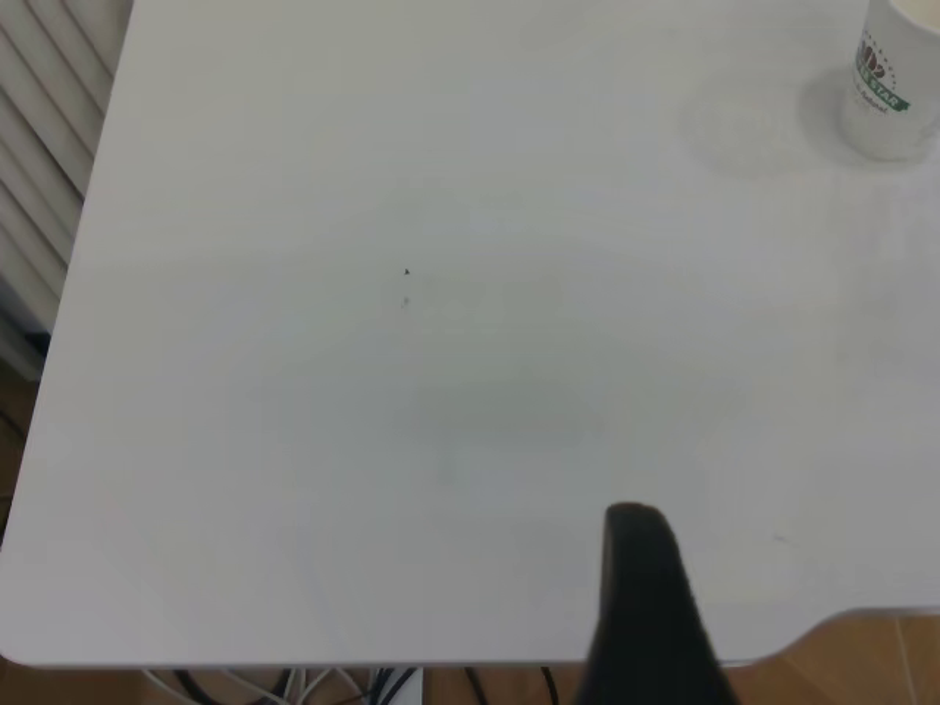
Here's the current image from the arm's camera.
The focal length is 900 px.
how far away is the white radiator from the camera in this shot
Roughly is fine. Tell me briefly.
Depth: 31 inches.
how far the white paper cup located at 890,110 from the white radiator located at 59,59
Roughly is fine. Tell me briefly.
Best guess: 27 inches.
